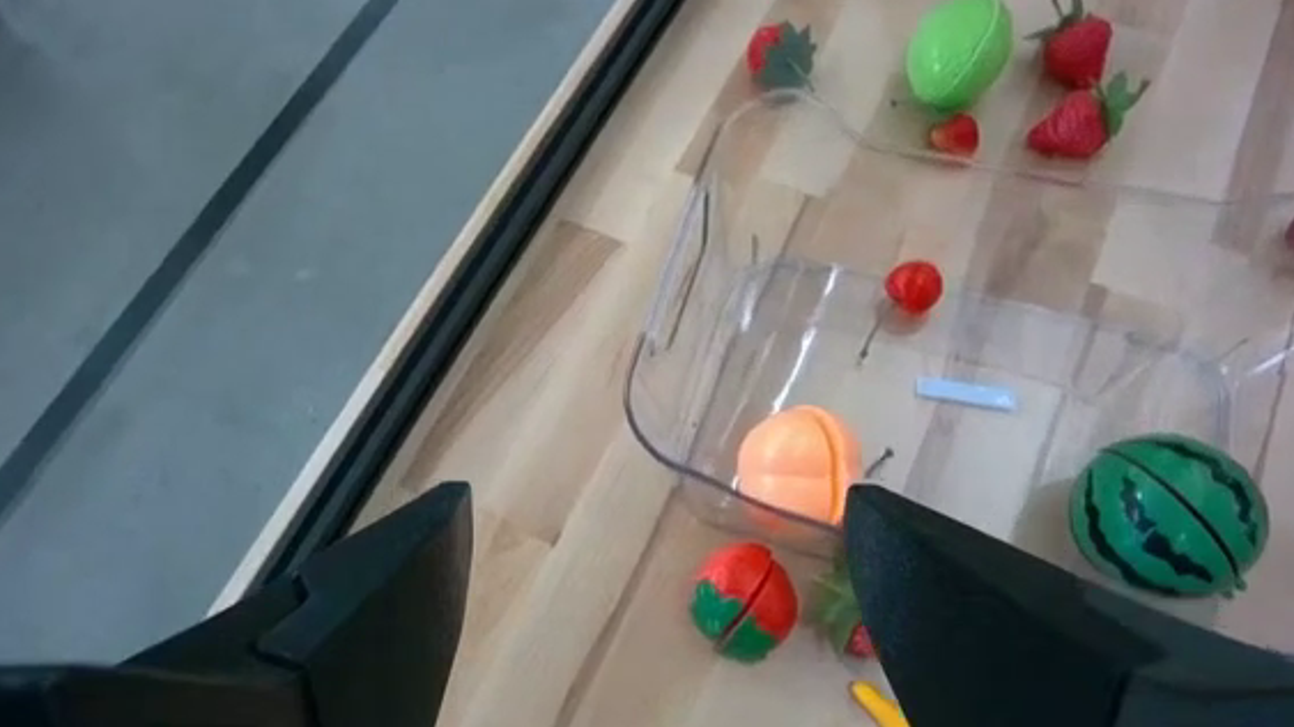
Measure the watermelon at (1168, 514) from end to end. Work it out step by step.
True span ≈ 5.9 cm
Edge pixels: (1168, 435), (1168, 594)
Span in pixels = 594 - 435 = 159 px
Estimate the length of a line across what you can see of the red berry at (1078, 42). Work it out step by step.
True span ≈ 3.4 cm
Edge pixels: (1046, 28), (1107, 56)
Span in pixels = sqrt((1107 - 1046)^2 + (56 - 28)^2) = 67 px
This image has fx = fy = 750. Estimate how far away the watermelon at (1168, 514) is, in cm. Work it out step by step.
Distance from the camera = focal length * true span / span in pixels = 750 * 5.9 / 159 = 27.8 cm
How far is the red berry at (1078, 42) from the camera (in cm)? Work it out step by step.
Distance from the camera = focal length * true span / span in pixels = 750 * 3.4 / 67 = 38.1 cm
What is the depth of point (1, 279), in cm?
165.4
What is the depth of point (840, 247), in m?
0.39
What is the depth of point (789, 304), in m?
0.38
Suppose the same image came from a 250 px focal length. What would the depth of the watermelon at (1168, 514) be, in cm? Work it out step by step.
Distance from the camera = focal length * true span / span in pixels = 250 * 5.9 / 159 = 9.3 cm
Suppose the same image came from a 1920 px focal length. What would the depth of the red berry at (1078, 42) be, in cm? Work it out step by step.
Distance from the camera = focal length * true span / span in pixels = 1920 * 3.4 / 67 = 97.4 cm
